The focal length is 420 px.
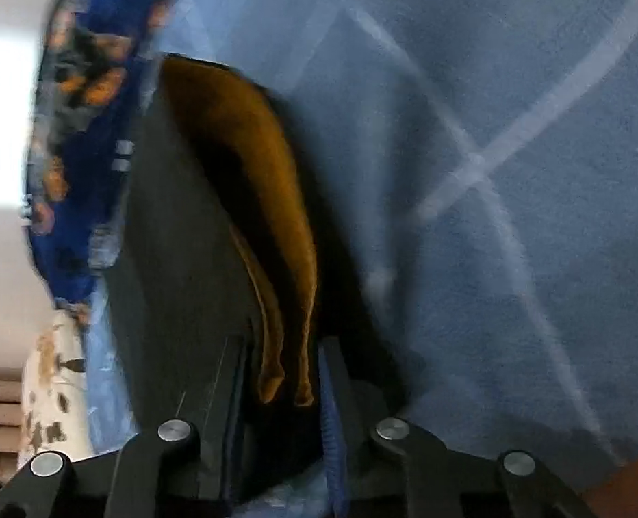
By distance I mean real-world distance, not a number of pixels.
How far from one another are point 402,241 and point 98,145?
47.8 centimetres

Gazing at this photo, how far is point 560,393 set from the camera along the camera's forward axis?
8.9 centimetres

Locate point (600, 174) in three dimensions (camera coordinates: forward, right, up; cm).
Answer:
(8.2, 6.7, 1.9)

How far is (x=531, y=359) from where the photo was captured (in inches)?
3.79

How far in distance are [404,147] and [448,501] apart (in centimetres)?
10.6

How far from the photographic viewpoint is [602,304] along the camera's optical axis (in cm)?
8.2

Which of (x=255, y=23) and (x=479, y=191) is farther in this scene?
(x=255, y=23)

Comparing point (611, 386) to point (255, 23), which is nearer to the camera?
point (611, 386)

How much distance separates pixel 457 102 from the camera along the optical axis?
0.114 meters

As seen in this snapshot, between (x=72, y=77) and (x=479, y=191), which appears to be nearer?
(x=479, y=191)

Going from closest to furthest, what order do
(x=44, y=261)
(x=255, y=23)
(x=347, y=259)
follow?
(x=347, y=259) < (x=255, y=23) < (x=44, y=261)

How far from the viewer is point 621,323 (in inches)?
3.06

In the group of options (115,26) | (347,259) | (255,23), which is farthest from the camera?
(115,26)

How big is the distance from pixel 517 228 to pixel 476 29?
0.194 ft

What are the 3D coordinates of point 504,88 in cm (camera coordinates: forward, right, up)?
(10.2, 5.2, 4.6)

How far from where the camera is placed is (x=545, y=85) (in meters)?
0.092

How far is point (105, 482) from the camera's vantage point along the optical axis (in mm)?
64

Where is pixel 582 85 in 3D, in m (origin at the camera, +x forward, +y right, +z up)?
(0.084, 0.066, 0.042)

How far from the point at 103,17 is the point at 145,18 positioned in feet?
0.173

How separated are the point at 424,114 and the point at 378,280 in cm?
5.6

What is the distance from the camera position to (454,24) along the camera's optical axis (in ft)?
0.357

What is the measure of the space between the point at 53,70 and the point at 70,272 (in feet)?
1.116

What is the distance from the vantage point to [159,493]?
60 mm
